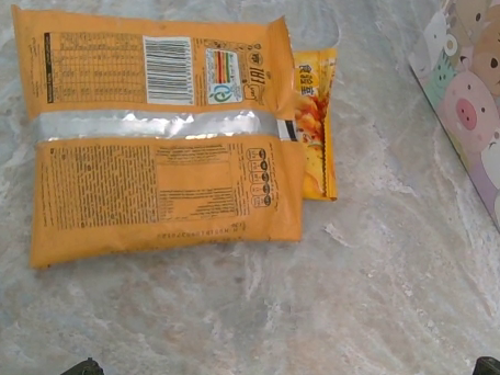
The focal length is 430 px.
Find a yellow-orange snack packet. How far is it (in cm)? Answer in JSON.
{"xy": [162, 155], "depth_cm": 26.3}
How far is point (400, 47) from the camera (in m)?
0.435
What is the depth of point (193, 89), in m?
0.275
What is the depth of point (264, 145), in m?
0.283
